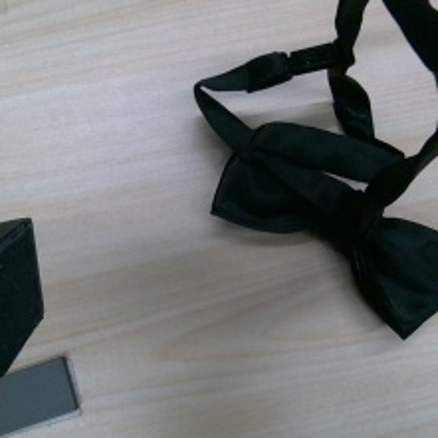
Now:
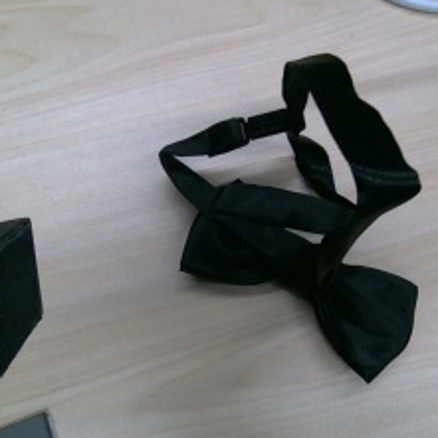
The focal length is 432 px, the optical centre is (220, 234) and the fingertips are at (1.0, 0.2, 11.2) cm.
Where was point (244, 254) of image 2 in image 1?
[280, 199]
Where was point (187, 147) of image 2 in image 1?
[224, 81]
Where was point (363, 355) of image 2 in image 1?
[400, 310]
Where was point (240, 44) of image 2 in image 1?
out of view
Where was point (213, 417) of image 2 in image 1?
[238, 368]
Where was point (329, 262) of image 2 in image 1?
[376, 208]
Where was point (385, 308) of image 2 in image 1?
[424, 263]
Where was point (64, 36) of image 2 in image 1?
out of view
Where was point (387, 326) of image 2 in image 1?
[426, 282]
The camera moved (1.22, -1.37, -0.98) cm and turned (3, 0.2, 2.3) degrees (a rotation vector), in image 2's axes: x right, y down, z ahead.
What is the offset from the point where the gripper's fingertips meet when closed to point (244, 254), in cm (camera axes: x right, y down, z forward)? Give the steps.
Same point in image 1: (280, 199)
Lens distortion: small
Without the rotation = (280, 199) rotated by (-3, -0.2, -2.3) degrees = (277, 219)
Disparity in y = 219 - 254 = -35 px
Pixels from centre = 219 - 234 = -15 px
Depth = (focal length * move down - pixels from centre * move ahead) / disparity = (432 * (-1.37) - (-15) * (-0.98)) / (-35) = (-591.84 - 14.7) / (-35) = -606.54 / (-35) = 17.3 cm
Right of the camera = (x - centre x) * depth / focal length = (244 - 220) * 17.3 / 432 = 1.0 cm
Down from the camera = (y - centre y) * depth / focal length = (254 - 234) * 17.3 / 432 = 0.8 cm
From the fingertips = (right, down, depth) - fingertips = (1.0, 0.8, 17.3) - (1.0, 0.2, 11.2) = (0.0, 0.6, 6.1) cm
If I closed now, would that point be between the fingertips? no
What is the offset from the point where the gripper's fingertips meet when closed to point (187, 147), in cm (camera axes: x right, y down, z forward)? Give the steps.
Same point in image 1: (224, 81)
Lens distortion: small
Without the rotation = (224, 81) rotated by (-3, -0.2, -2.3) degrees = (217, 106)
Disparity in y = 106 - 147 = -41 px
Pixels from centre = 106 - 234 = -128 px
Depth = (focal length * move down - pixels from centre * move ahead) / disparity = (432 * (-1.37) - (-128) * (-0.98)) / (-41) = (-591.84 - 125.44) / (-41) = -717.28 / (-41) = 17.5 cm
Right of the camera = (x - centre x) * depth / focal length = (187 - 220) * 17.5 / 432 = -1.3 cm
Down from the camera = (y - centre y) * depth / focal length = (147 - 234) * 17.5 / 432 = -3.5 cm
From the fingertips = (right, down, depth) - fingertips = (-1.3, -3.5, 17.5) - (1.0, 0.2, 11.2) = (-2.3, -3.7, 6.3) cm
If I closed now, would that point be between the fingertips? no
